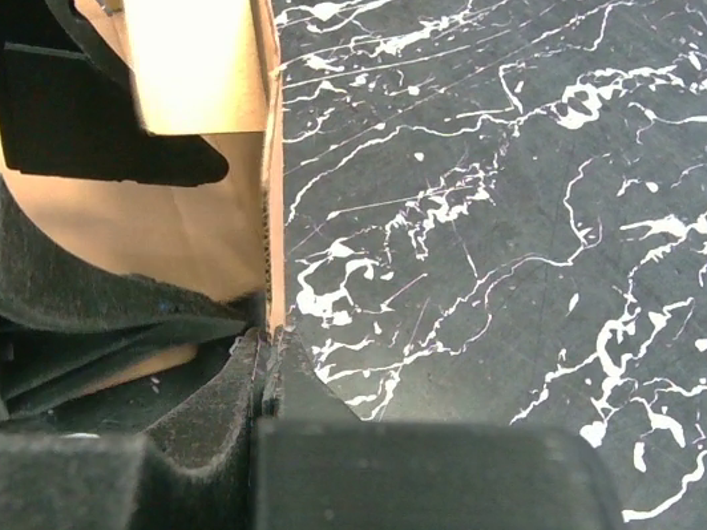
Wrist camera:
The off-center distance of the cardboard near (202, 242) from the gripper centerline is 1.3in left.
